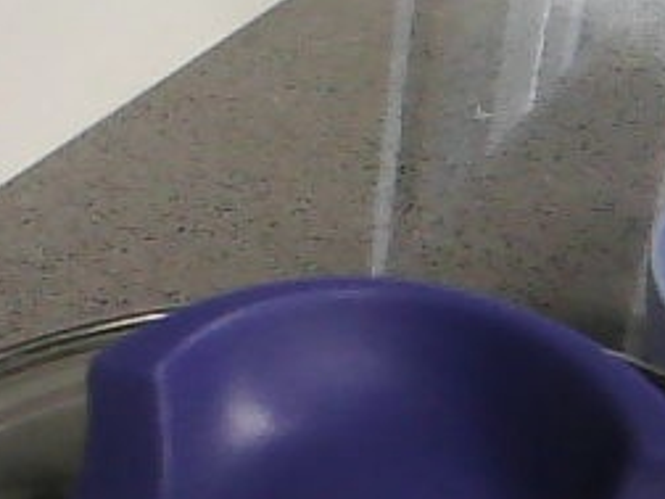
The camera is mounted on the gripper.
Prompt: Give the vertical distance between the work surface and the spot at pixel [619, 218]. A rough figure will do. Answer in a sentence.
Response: It's 0 centimetres up.

